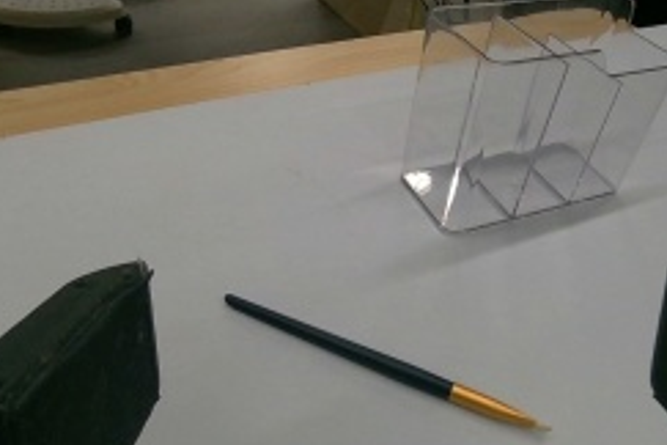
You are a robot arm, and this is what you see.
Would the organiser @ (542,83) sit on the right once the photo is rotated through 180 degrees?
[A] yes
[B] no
B
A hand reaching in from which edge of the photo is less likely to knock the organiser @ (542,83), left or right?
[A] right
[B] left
B
